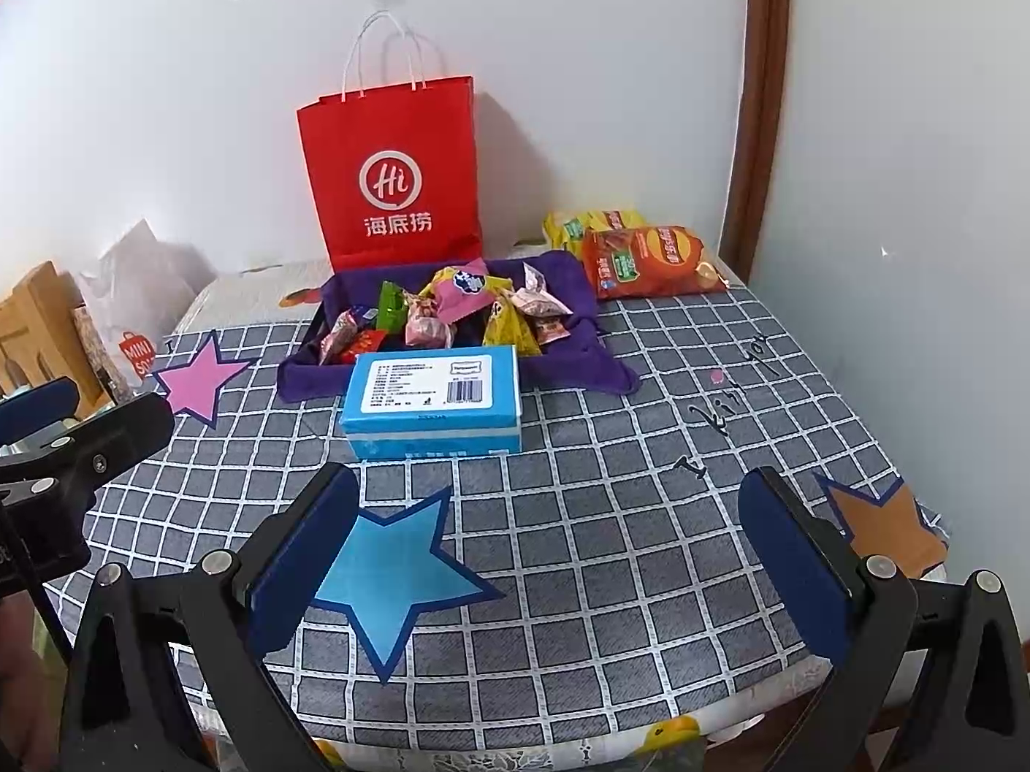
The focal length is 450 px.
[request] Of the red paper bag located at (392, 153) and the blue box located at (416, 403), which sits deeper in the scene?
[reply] My answer is the red paper bag.
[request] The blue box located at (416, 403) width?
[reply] The blue box located at (416, 403): about 97 mm.
